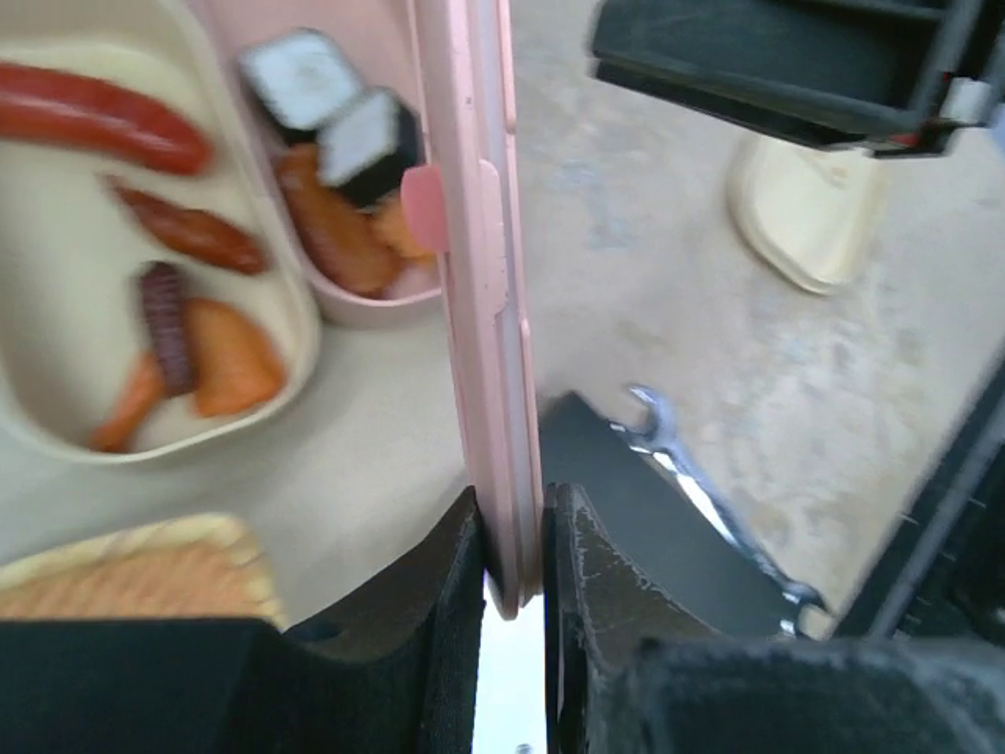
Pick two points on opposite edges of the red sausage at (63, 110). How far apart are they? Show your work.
Actual size ≈ 2.7 cm
Opposite edges: (57, 144), (71, 75)
Apparent size = √((71 - 57)² + (144 - 75)²) = 70 px
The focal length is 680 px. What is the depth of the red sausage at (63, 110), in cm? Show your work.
Distance = focal length · actual size / apparent size = 680 · 2.7 / 70 = 26.2 cm
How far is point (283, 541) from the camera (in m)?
0.275
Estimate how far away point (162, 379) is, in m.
0.239
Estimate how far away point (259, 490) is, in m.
0.276
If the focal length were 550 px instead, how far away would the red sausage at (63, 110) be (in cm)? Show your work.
Distance = focal length · actual size / apparent size = 550 · 2.7 / 70 = 21.2 cm
